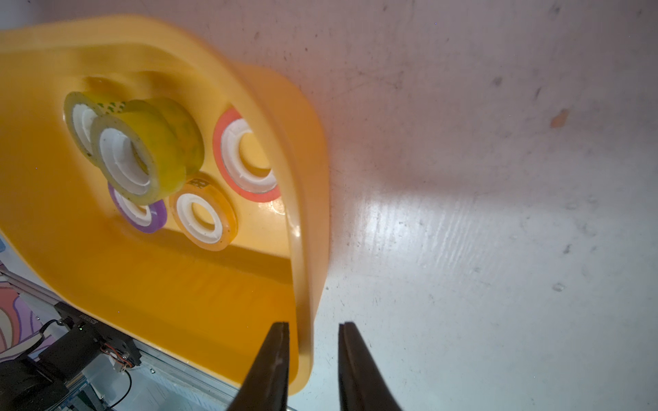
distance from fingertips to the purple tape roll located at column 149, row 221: 7.2 in
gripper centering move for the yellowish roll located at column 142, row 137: 3.9 in left and 2.5 in up
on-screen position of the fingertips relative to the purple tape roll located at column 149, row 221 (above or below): below
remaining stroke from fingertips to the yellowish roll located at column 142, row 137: 2.6 in
